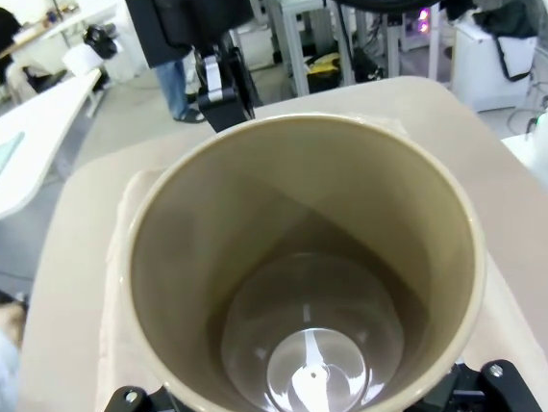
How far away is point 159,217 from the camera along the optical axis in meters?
0.105

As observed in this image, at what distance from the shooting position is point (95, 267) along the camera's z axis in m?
0.345

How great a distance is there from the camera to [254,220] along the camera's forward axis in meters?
0.141

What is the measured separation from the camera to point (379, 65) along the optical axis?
6.275ft

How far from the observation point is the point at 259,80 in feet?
7.801

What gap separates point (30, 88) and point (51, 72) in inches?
20.27

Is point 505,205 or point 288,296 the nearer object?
point 288,296

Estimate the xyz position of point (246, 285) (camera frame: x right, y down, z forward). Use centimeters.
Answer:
(-1.3, 3.6, 15.7)

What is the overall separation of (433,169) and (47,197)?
2.353m

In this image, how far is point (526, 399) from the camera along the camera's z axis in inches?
2.60

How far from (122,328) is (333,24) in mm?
2239

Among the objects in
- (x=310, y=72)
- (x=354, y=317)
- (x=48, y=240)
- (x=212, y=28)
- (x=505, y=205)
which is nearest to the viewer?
(x=354, y=317)

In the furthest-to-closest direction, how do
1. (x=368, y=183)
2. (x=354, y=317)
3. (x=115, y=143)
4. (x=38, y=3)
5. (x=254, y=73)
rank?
(x=38, y=3) → (x=254, y=73) → (x=115, y=143) → (x=354, y=317) → (x=368, y=183)

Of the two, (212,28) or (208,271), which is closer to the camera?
(208,271)

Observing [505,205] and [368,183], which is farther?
[505,205]

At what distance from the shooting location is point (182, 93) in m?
2.068

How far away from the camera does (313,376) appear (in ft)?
0.472

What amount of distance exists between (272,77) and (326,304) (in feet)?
7.914

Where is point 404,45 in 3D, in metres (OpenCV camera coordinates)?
(1.037, -1.291, 2.481)

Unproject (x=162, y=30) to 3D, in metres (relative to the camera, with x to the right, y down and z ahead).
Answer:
(-0.084, -0.131, 0.230)

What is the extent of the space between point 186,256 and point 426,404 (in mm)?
90

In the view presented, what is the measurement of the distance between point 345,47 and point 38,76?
9.161 feet

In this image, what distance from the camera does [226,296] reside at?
14.8 centimetres
